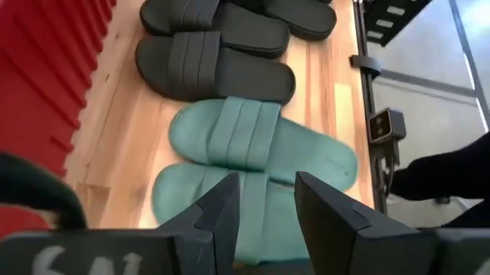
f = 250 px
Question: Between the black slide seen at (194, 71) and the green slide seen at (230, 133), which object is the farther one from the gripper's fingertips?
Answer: black slide

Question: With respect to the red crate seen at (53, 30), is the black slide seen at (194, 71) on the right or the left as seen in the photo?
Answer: right

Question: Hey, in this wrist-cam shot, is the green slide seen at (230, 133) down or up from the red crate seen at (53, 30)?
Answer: down

